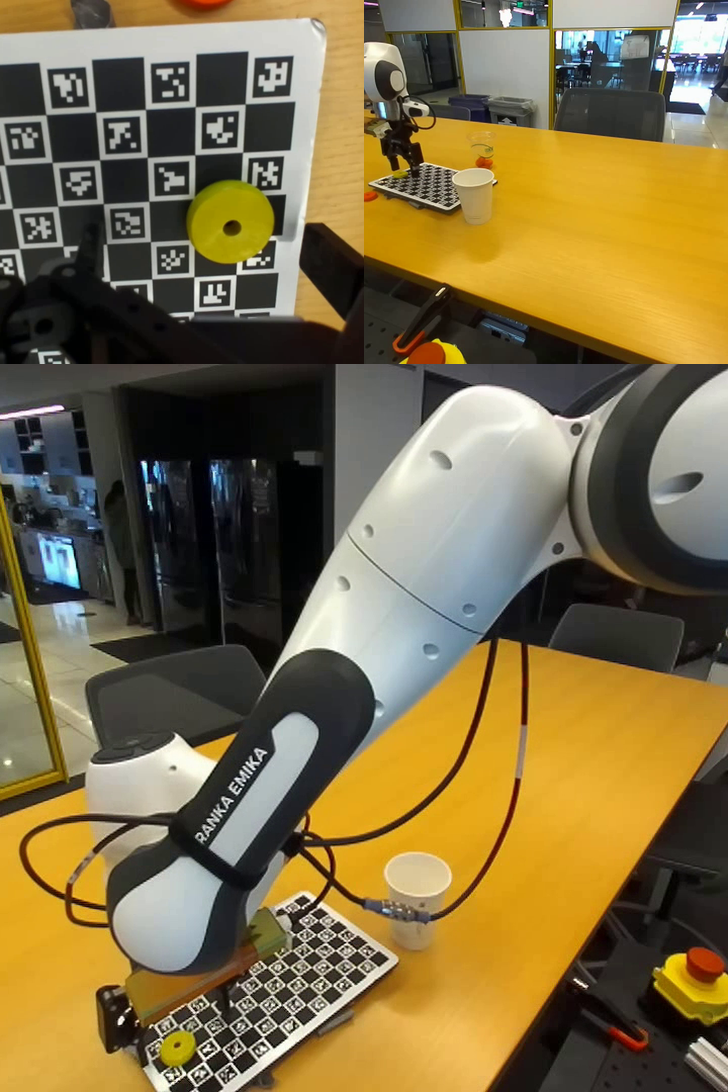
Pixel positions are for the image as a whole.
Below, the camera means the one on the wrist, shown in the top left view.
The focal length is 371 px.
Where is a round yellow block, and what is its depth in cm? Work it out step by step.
Position in the image: (221, 204)
Edge pixels: (190, 241), (269, 201)
Apparent size = √((269 - 190)² + (241 - 201)²) = 89 px
Physical size ≈ 3.7 cm
Distance = focal length · physical size / apparent size = 371 · 3.7 / 89 = 15.4 cm
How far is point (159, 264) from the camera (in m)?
0.173
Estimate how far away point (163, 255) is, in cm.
17.2
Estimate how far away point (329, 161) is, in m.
0.175
